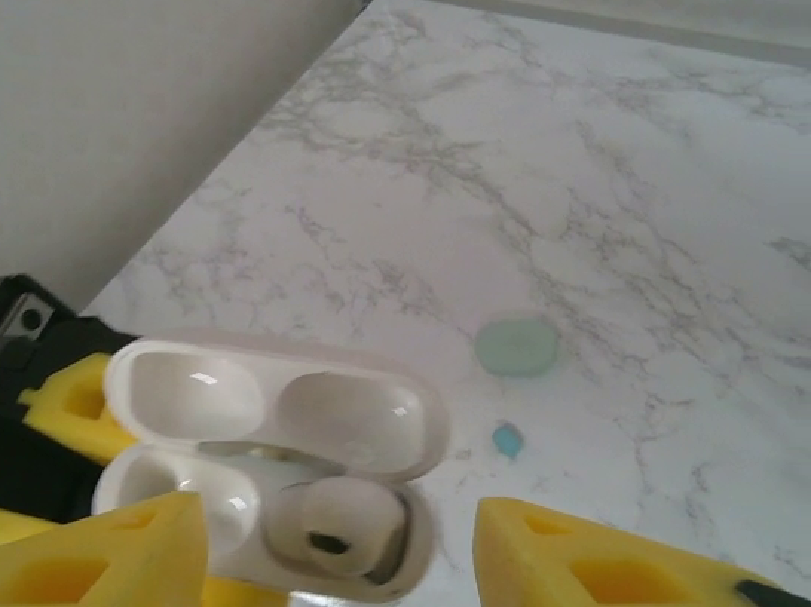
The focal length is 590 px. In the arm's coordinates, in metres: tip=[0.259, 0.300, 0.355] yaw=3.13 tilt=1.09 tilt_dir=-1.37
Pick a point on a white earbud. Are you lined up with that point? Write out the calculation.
White earbud: pixel (342, 526)
Going straight down, the gripper lands at: (345, 522)
Offset right in the image ~ -0.001 m
Offset up in the image ~ 0.000 m
Image right, in the arm's axes = (cos(yaw), sin(yaw)) = (cos(3.13), sin(3.13)) = (-1.000, 0.012)
Image up, in the arm's axes = (-sin(yaw), cos(yaw)) = (-0.012, -1.000)
Move = offset right * image right + offset up * image up = -0.001 * (-1.000, 0.012) + 0.000 * (-0.012, -1.000) = (0.001, 0.000) m
Target = tip + move = (0.259, 0.300) + (0.001, 0.000) = (0.260, 0.300) m
Length of the move = sqrt(0.001**2 + 0.000**2) = 0.001 m
Lined up (within 0.02 m)? 0.001 < 0.02, so yes
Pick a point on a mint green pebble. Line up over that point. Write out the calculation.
Mint green pebble: pixel (513, 348)
Going straight down, the gripper lands at: (345, 522)
Offset right in the image ~ 0.010 m
Offset up in the image ~ 0.198 m
Image right, in the arm's axes = (cos(yaw), sin(yaw)) = (cos(3.13), sin(3.13)) = (-1.000, 0.012)
Image up, in the arm's axes = (-sin(yaw), cos(yaw)) = (-0.012, -1.000)
Move = offset right * image right + offset up * image up = 0.010 * (-1.000, 0.012) + 0.198 * (-0.012, -1.000) = (-0.012, -0.198) m
Target = tip + move = (0.259, 0.300) + (-0.012, -0.198) = (0.247, 0.102) m
Length of the move = sqrt((-0.012)**2 + (-0.198)**2) = 0.198 m
Lined up to begin with (within 0.02 m)? 0.198 >= 0.02, so no
